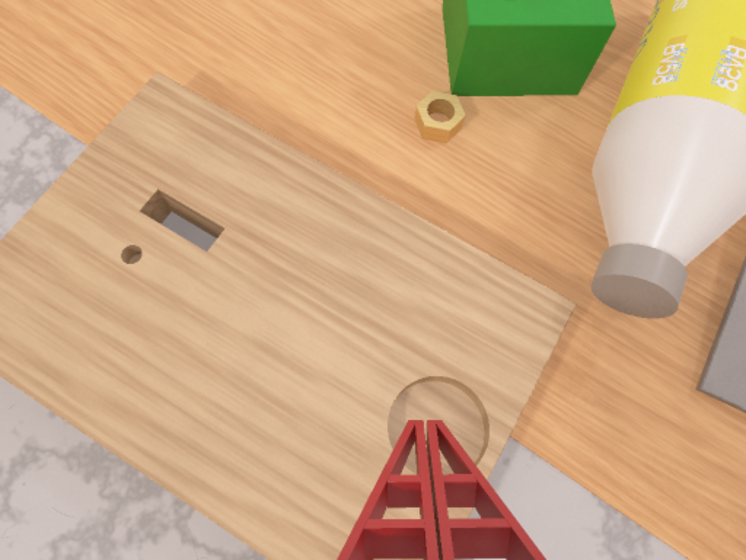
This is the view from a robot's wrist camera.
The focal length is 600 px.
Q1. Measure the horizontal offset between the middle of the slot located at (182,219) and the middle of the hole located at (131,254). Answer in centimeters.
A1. Approximately 2.3 cm.

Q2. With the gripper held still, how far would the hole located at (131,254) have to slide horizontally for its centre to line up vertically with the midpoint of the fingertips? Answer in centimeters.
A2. Approximately 12.4 cm.

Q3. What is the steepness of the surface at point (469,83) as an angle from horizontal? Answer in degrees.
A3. Approximately 90°.

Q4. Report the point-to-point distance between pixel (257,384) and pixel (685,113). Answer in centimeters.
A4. Approximately 17.9 cm.

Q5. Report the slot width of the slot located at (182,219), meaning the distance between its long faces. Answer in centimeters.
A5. Approximately 1.2 cm.

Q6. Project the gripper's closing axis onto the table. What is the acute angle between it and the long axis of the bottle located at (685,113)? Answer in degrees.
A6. Approximately 64°.

